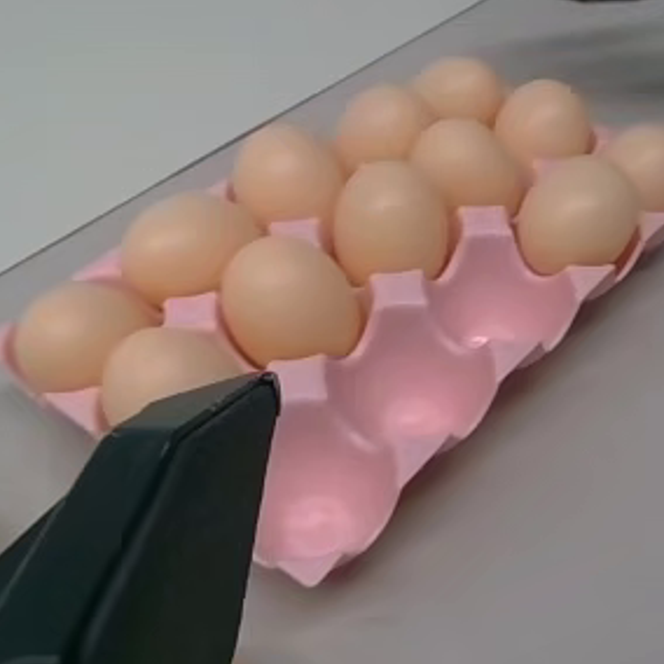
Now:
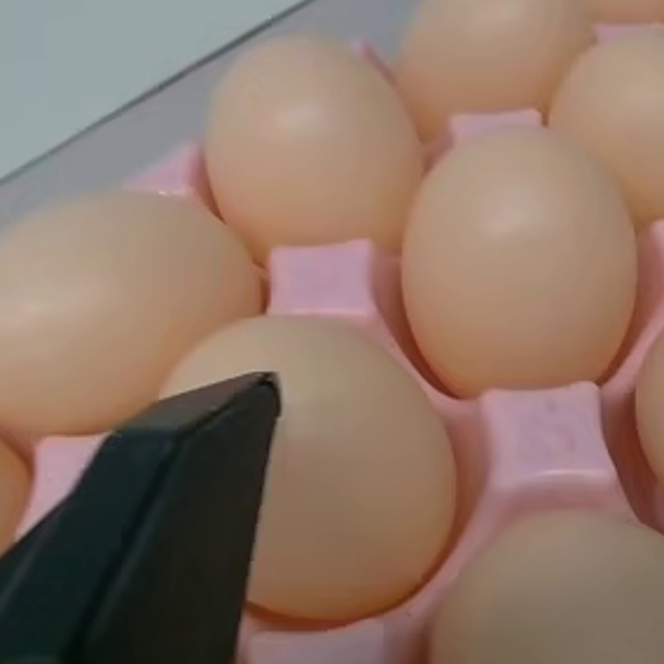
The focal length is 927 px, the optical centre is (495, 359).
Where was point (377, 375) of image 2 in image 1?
[322, 263]
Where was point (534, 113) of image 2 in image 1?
[401, 161]
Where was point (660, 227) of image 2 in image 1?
[460, 210]
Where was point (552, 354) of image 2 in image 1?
[404, 263]
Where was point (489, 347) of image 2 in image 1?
[374, 260]
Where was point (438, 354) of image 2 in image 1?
[351, 266]
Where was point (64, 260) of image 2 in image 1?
[176, 221]
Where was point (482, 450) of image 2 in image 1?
[370, 299]
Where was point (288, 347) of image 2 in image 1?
[283, 249]
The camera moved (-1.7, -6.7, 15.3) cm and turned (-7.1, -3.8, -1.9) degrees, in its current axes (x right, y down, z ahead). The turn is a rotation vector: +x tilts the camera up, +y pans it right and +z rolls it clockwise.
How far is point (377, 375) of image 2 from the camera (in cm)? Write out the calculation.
Same point in image 1: (322, 263)
Lens distortion: small
Without the rotation = (322, 263) rotated by (7.1, 3.8, 1.9) degrees = (387, 142)
Disparity in y = 142 − 375 = -233 px
Pixels from centre = 142 − 359 = -217 px
Depth = (focal length × move down − pixels from centre × move ahead) / disparity = (927 × (-6.7) − (-217) × 15.3) / (-233) = (-6210.9 − (-3320.1)) / (-233) = -2890.8 / (-233) = 12.4 cm
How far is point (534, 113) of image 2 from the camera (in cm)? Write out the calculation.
Same point in image 1: (401, 161)
Lens distortion: small
Without the rotation = (401, 161) rotated by (7.1, 3.8, 1.9) degrees = (469, 36)
Disparity in y = 36 − 113 = -77 px
Pixels from centre = 36 − 359 = -323 px
Depth = (focal length × move down − pixels from centre × move ahead) / disparity = (927 × (-6.7) − (-323) × 15.3) / (-77) = (-6210.9 − (-4941.9)) / (-77) = -1269 / (-77) = 16.5 cm
